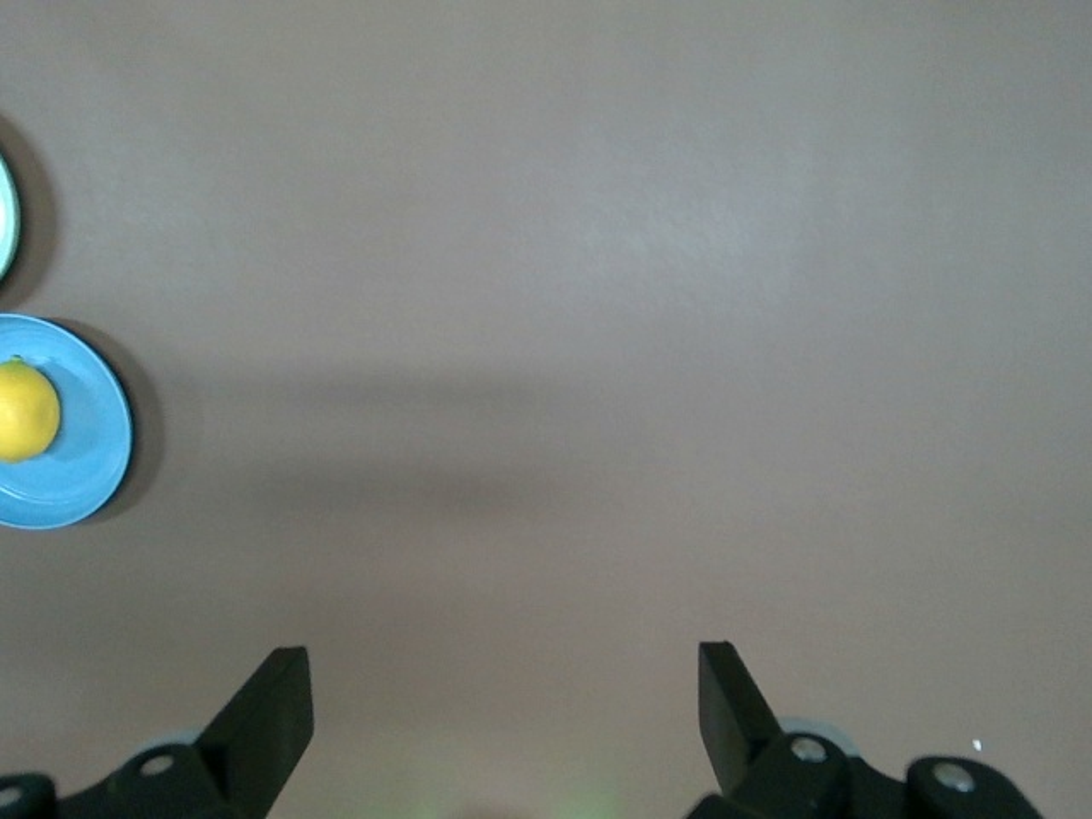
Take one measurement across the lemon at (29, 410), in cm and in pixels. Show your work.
True size ~ 8.0 cm
Opposite edges: (29, 365), (29, 458)
Size in the image = 458 - 365 = 93 px
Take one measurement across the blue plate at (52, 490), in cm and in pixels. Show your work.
True size ~ 18.1 cm
Opposite edges: (66, 330), (66, 524)
Size in the image = 524 - 330 = 194 px
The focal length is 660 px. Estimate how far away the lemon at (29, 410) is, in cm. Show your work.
Depth = focal length * true size / size in the image = 660 * 8.0 / 93 = 56.8 cm
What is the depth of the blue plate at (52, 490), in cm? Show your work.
Depth = focal length * true size / size in the image = 660 * 18.1 / 194 = 61.6 cm
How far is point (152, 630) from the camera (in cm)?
64.9
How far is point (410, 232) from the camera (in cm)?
57.1
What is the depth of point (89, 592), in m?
0.644
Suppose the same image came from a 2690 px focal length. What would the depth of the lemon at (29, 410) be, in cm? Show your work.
Depth = focal length * true size / size in the image = 2690 * 8.0 / 93 = 231.4 cm
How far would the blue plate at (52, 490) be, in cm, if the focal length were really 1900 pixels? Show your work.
Depth = focal length * true size / size in the image = 1900 * 18.1 / 194 = 177.3 cm
